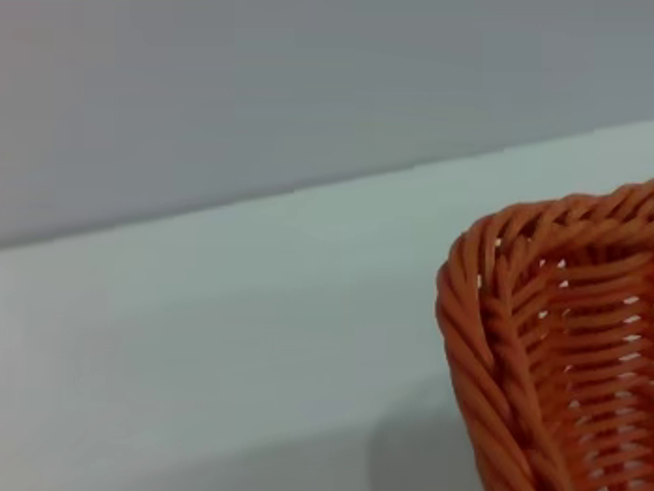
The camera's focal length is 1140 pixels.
closer: the spot at pixel (x=591, y=334) or the spot at pixel (x=192, y=150): the spot at pixel (x=591, y=334)
closer to viewer the spot at pixel (x=12, y=128) vs the spot at pixel (x=609, y=415): the spot at pixel (x=609, y=415)
point-to-point distance the spot at pixel (x=263, y=12)–the spot at pixel (x=192, y=150): 2.6 inches
measured distance the spot at pixel (x=420, y=19) to the spot at pixel (x=512, y=87): 2.3 inches
range to the spot at pixel (x=512, y=87): 19.1 inches
